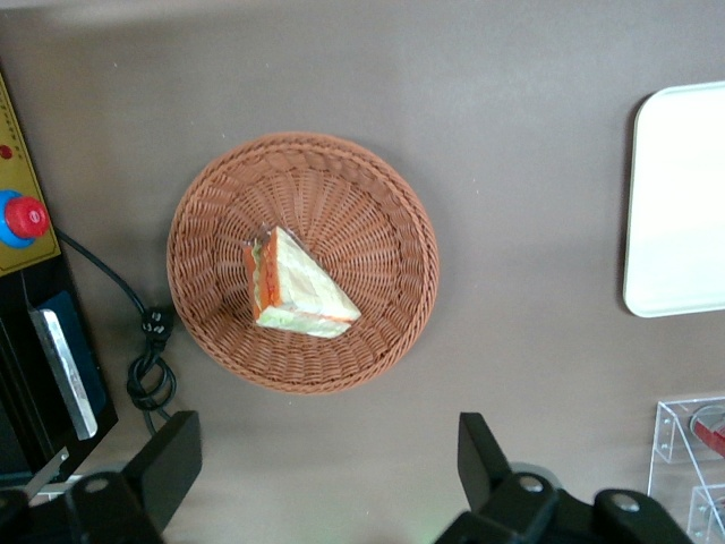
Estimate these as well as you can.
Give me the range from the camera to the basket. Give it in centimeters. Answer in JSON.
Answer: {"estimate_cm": 47.0}
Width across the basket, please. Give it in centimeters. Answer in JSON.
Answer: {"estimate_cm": 29.4}
